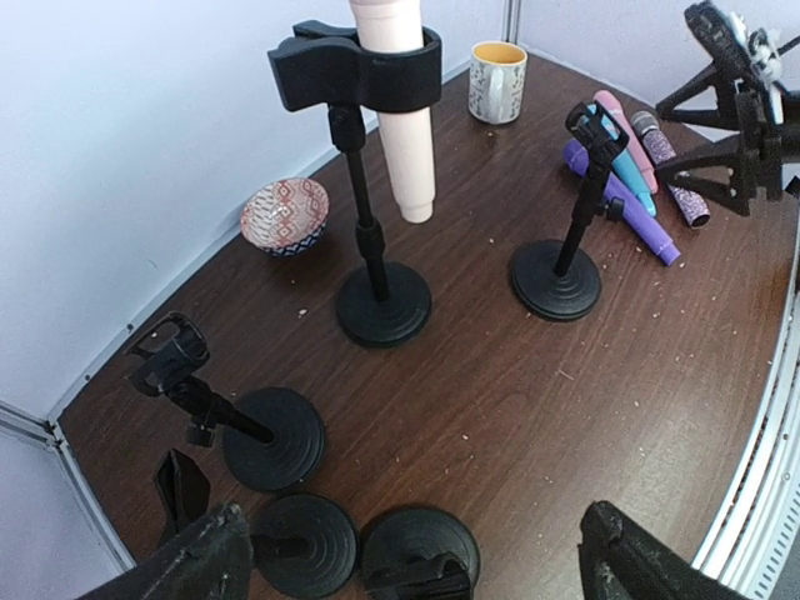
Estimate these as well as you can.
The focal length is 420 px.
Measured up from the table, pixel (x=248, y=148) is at 9 centimeters.
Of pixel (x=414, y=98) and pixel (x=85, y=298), pixel (x=414, y=98) is higher.
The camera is 42 centimeters above the table.
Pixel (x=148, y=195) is 13 centimeters above the table.
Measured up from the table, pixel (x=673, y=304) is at 0 centimeters.
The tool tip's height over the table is 32 centimeters.
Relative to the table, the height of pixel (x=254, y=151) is 7 centimeters.
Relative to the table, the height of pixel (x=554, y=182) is 0 centimeters.
